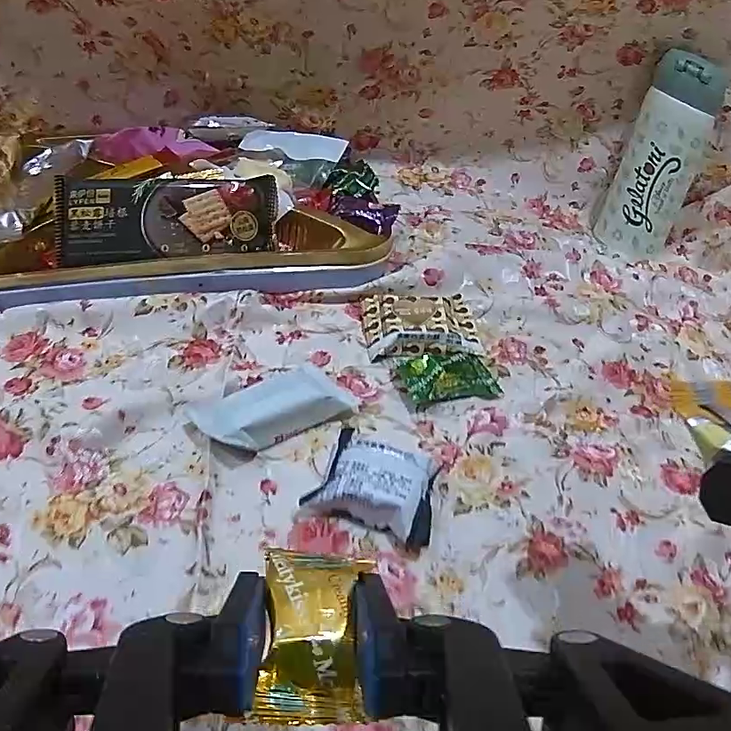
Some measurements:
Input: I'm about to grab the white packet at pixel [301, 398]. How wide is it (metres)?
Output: That'd be about 0.031 metres.
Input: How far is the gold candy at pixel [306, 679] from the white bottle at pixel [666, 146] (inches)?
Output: 20.3 inches
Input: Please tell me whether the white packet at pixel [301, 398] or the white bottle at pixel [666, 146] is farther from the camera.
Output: The white bottle, by depth.
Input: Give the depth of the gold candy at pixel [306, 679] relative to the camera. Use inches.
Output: 5.4 inches or so.
